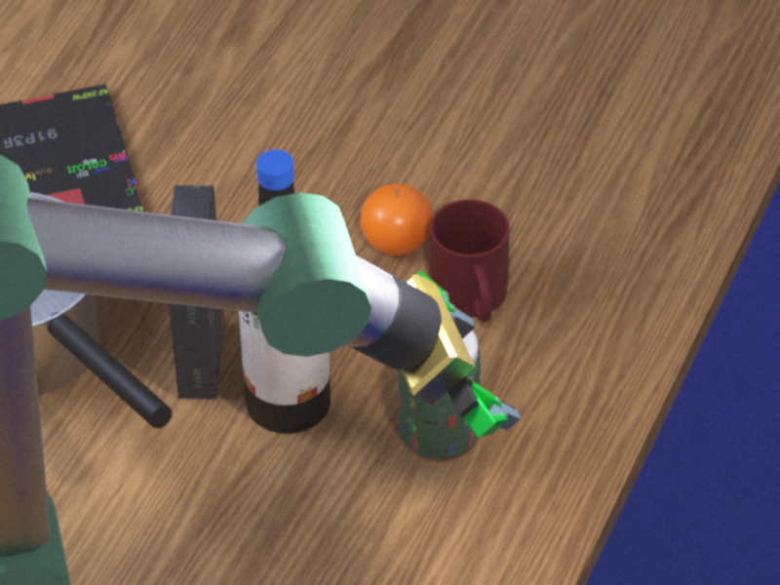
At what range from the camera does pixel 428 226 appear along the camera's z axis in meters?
2.526

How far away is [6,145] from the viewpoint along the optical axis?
2.636m

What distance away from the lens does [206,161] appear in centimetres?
264.0

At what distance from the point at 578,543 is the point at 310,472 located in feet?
0.799

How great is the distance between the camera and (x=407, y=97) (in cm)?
269.7

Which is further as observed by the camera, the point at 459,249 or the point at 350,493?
the point at 459,249

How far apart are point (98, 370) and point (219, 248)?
45.3 centimetres

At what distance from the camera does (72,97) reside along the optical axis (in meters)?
2.680

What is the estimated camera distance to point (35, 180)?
2603 millimetres

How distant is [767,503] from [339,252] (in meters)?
1.611

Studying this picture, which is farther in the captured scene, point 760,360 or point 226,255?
point 760,360

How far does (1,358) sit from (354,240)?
2.313ft

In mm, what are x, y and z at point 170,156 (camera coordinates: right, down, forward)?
(-213, -132, 2645)

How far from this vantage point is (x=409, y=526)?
7.677ft

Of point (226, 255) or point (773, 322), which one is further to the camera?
point (773, 322)

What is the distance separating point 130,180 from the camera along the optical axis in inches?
102.45

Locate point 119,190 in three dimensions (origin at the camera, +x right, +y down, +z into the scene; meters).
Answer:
(-0.257, -0.097, 2.593)
